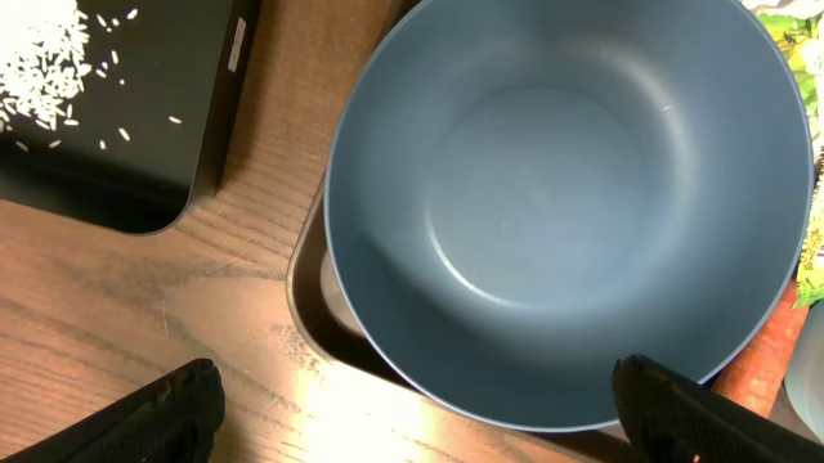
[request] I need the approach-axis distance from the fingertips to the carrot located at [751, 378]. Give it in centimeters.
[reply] About 9.0 centimeters along the axis.
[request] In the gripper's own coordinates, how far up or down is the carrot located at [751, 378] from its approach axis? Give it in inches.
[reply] Move 3.6 inches down.
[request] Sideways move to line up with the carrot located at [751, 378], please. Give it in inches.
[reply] Probably 6.9 inches right.
